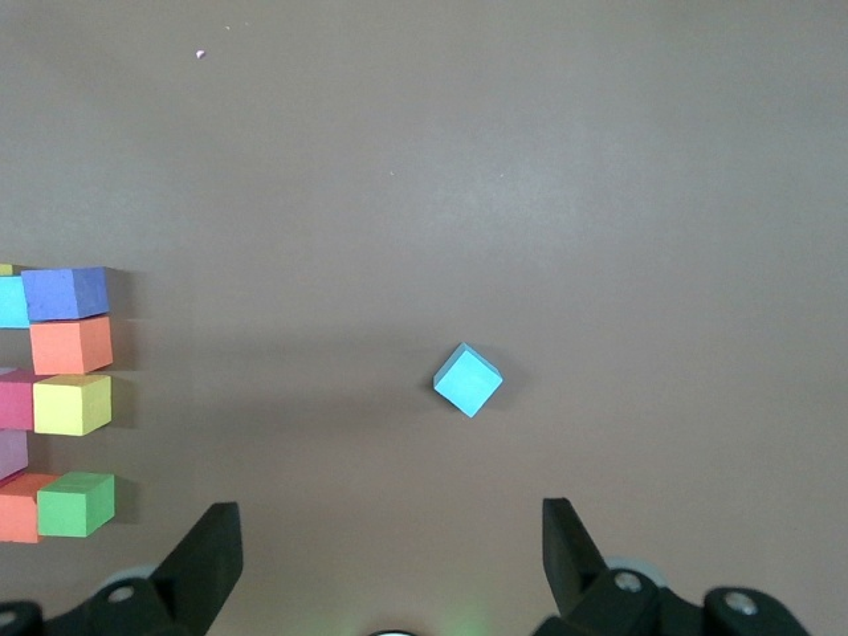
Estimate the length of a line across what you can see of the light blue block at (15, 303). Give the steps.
Physical span ~ 6.2 cm
Edges: (15, 276), (15, 327)
Span in pixels = 327 - 276 = 51 px
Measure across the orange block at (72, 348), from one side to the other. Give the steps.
Physical span ~ 6.4 cm
Edges: (69, 321), (75, 373)
Span in pixels = sqrt((75 - 69)**2 + (373 - 321)**2) = 52 px
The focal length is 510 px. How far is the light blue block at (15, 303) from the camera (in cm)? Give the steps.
Distance = focal length * physical span / span in pixels = 510 * 6.2 / 51 = 62.0 cm
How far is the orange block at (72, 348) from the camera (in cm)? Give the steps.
Distance = focal length * physical span / span in pixels = 510 * 6.4 / 52 = 62.8 cm
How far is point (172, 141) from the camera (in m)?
0.63
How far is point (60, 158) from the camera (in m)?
0.64
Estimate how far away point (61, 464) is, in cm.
69.0
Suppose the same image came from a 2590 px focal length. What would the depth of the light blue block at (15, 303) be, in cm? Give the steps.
Distance = focal length * physical span / span in pixels = 2590 * 6.2 / 51 = 314.9 cm
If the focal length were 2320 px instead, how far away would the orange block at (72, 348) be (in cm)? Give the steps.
Distance = focal length * physical span / span in pixels = 2320 * 6.4 / 52 = 285.5 cm
